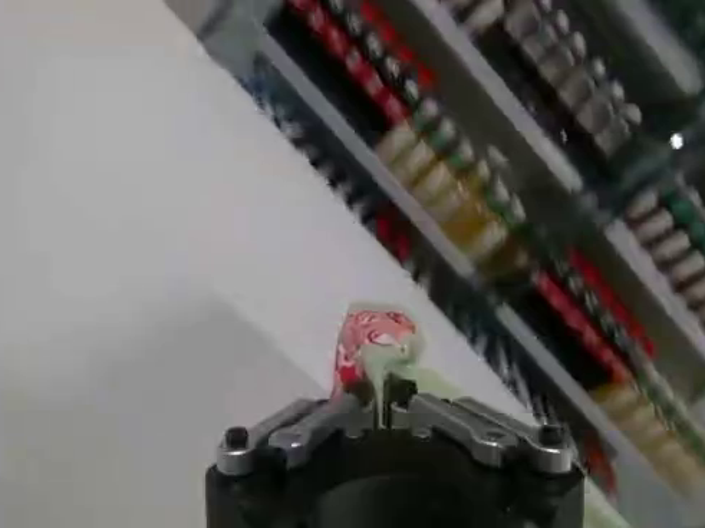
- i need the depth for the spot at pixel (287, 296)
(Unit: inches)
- 14.2 inches.
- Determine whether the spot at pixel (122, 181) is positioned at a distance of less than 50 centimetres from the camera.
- yes
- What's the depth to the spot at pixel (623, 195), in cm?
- Depth: 110.2 centimetres.
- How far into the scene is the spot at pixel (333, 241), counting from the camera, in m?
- Maybe 0.499 metres.
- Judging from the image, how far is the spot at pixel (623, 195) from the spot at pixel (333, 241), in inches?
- ~35.3 inches
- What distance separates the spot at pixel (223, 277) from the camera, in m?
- Close to 0.314 metres.
